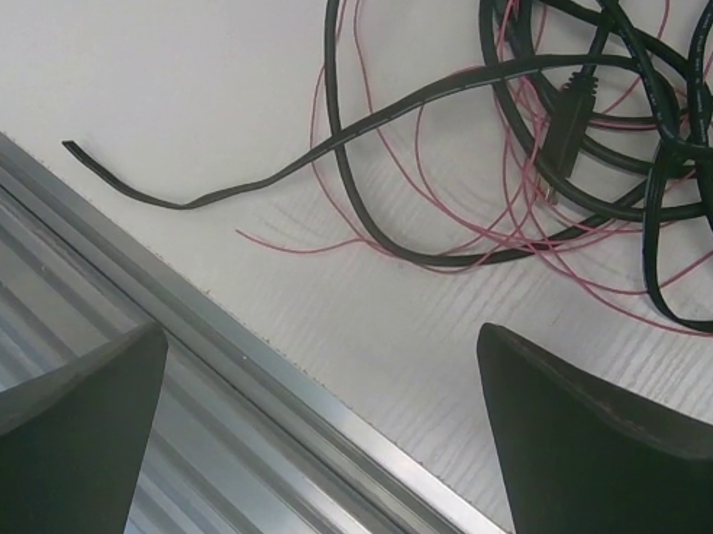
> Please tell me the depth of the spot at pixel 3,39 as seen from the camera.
That's 373 mm.
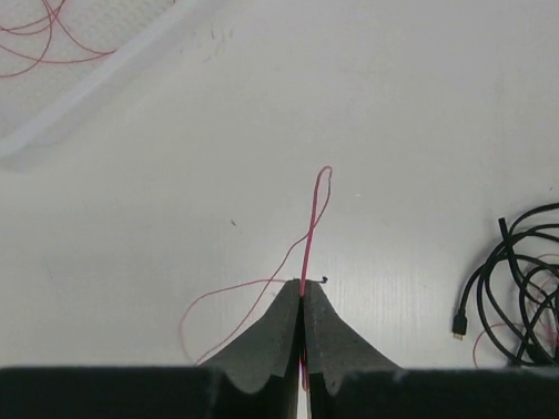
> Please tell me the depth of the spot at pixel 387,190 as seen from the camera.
That's 475 mm.
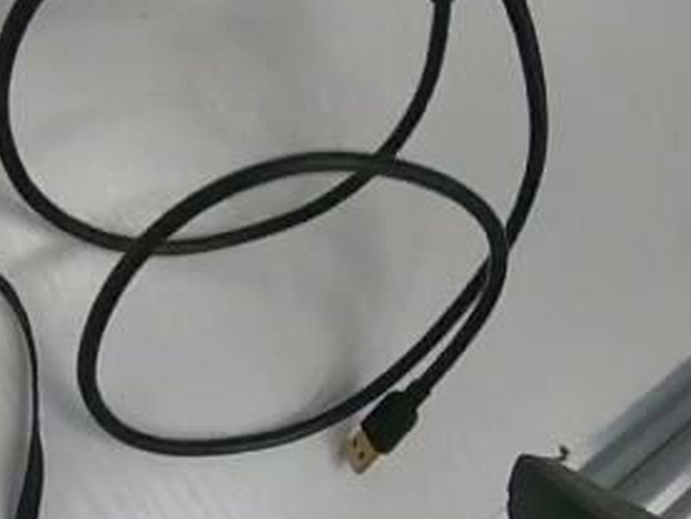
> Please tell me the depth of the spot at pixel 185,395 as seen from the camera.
That's 317 mm.
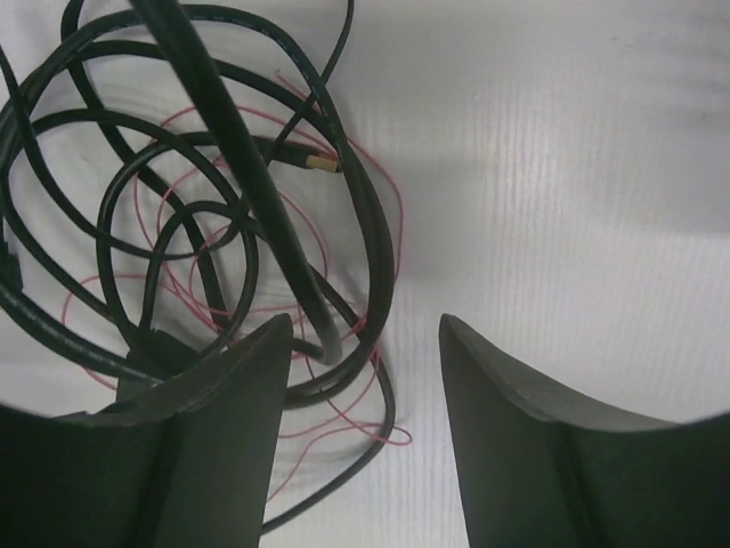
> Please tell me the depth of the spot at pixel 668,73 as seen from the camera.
That's 177 mm.
